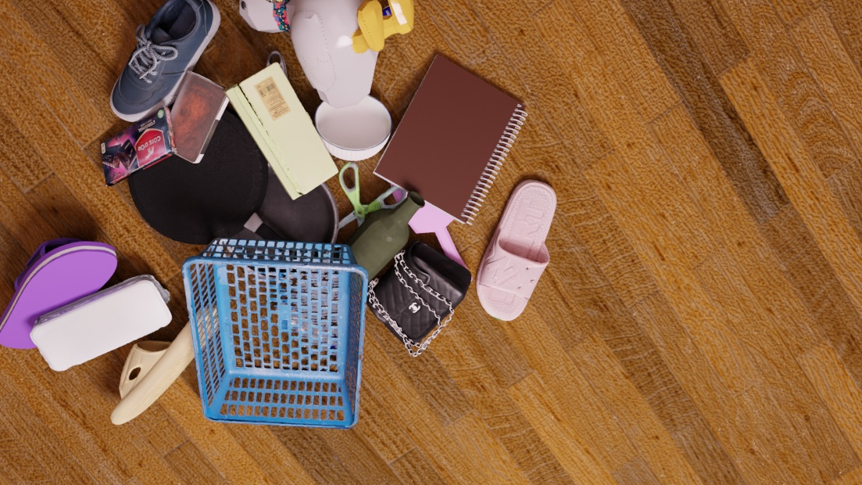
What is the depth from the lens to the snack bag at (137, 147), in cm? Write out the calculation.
Edges: (103, 166), (171, 128)
True size across the line of sight ≈ 11.9 cm
Apparent size = √((171 − 103)² + (166 − 128)²) = 78 px
Focal length ≈ 720 px
Depth = focal length × true size / apparent size = 720 × 11.9 / 78 = 109.8 cm
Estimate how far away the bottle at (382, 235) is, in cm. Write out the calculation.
Edges: (419, 195), (356, 263)
True size across the line of sight ≈ 14.4 cm
Apparent size = √((419 − 356)² + (263 − 195)²) = 93 px
Depth = focal length × true size / apparent size = 720 × 14.4 / 93 = 111.5 cm
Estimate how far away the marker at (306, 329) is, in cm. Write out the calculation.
Edges: (277, 327), (338, 327)
True size across the line of sight ≈ 10.2 cm
Apparent size = 338 − 277 = 61 px
Depth = focal length × true size / apparent size = 720 × 10.2 / 61 = 120.4 cm
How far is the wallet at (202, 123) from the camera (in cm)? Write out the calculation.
Edges: (210, 80), (175, 154)
True size across the line of sight ≈ 12.4 cm
Apparent size = √((210 − 175)² + (154 − 80)²) = 82 px
Depth = focal length × true size / apparent size = 720 × 12.4 / 82 = 108.9 cm
